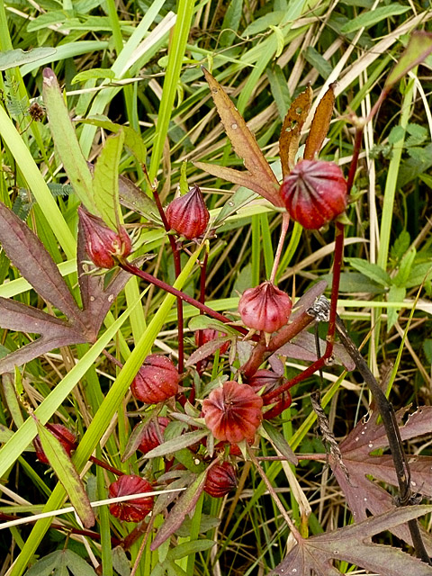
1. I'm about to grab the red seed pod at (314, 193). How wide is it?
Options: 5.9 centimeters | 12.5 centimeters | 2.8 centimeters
2.8 centimeters
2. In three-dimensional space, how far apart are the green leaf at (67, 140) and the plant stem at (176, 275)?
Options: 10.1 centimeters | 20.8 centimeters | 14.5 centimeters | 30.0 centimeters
10.1 centimeters
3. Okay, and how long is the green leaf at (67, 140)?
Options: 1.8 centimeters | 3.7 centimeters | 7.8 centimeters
7.8 centimeters
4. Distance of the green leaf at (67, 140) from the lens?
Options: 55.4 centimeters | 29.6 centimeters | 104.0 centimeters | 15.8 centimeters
55.4 centimeters
